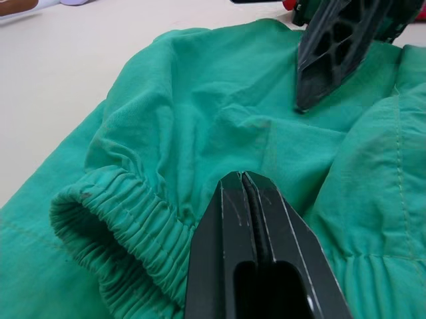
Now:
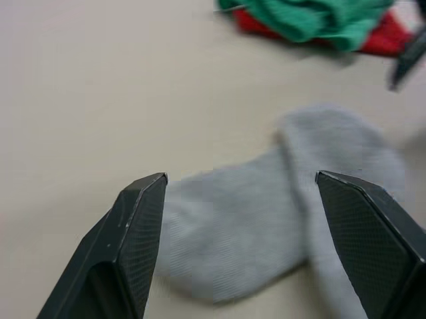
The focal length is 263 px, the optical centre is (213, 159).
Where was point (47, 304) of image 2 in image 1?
on the gripper
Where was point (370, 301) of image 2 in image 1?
on the gripper
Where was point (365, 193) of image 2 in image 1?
on the gripper
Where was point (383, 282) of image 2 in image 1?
on the gripper
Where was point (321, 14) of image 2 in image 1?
out of view
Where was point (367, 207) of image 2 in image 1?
on the gripper
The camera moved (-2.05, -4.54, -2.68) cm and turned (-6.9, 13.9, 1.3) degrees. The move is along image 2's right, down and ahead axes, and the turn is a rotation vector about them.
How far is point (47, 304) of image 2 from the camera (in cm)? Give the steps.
Match in image 1: it moves with the camera, so can't triangulate
Estimated depth: about 5.2 cm
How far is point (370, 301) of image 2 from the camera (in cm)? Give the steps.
Match in image 1: it moves with the camera, so can't triangulate
Estimated depth: about 6.8 cm
